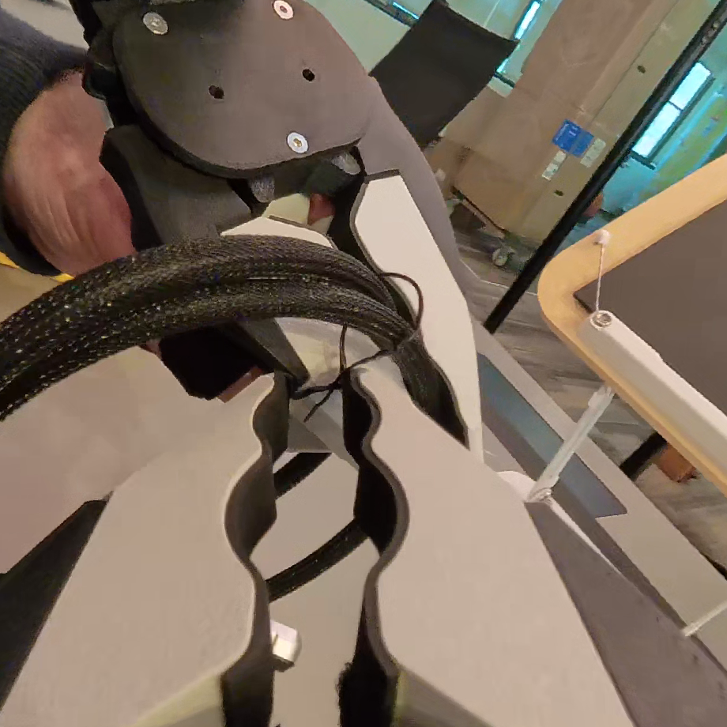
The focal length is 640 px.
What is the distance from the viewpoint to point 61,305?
95 mm

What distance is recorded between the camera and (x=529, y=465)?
2.066ft

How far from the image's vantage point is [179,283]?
0.342 ft

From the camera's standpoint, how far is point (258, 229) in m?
0.159

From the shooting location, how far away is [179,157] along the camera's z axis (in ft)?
0.503

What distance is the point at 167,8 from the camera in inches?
6.47

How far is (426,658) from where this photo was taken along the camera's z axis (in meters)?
0.069

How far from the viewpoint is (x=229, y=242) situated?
0.110m
